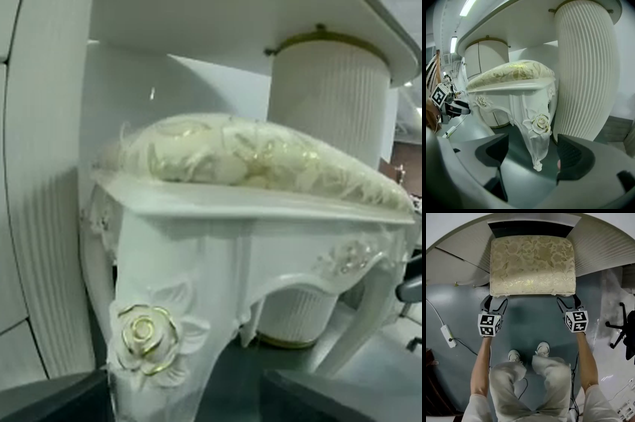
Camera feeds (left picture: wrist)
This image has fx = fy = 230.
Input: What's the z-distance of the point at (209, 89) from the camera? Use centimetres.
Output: Depth: 77.2 cm.
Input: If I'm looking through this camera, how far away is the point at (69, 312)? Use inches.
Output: It's 10.5 in away.
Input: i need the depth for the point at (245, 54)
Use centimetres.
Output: 57.3 cm, roughly.
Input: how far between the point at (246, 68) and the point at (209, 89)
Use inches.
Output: They're about 6.0 in apart.
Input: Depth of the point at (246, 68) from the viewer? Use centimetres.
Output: It's about 67.1 cm away.
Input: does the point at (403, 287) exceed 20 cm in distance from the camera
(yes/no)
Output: Yes
